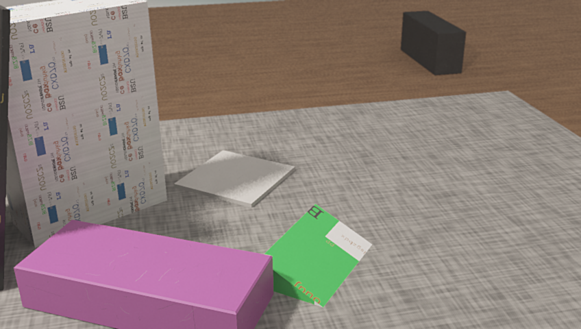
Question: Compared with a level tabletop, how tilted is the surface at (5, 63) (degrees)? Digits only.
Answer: 90

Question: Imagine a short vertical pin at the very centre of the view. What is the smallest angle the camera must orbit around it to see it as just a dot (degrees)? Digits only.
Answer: 64

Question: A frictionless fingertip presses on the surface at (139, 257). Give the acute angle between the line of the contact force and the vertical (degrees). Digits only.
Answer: 0

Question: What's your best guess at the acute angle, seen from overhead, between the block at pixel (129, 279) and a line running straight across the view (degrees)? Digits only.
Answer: 18

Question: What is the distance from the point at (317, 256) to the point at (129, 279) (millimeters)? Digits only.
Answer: 127

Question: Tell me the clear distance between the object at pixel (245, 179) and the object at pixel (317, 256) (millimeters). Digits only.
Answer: 59

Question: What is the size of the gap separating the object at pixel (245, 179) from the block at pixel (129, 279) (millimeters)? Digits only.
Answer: 102

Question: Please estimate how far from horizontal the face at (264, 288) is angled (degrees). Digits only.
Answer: 90

